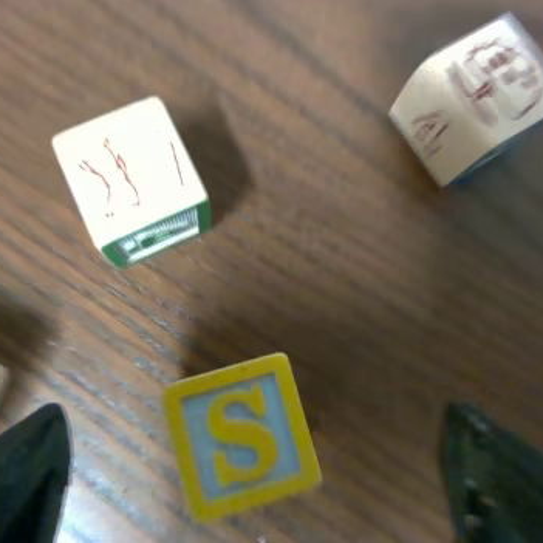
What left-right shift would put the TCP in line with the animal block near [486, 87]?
Right: 2.5 inches.
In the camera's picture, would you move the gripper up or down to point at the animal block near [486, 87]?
Up.
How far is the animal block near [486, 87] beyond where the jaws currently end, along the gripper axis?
2.7 inches.
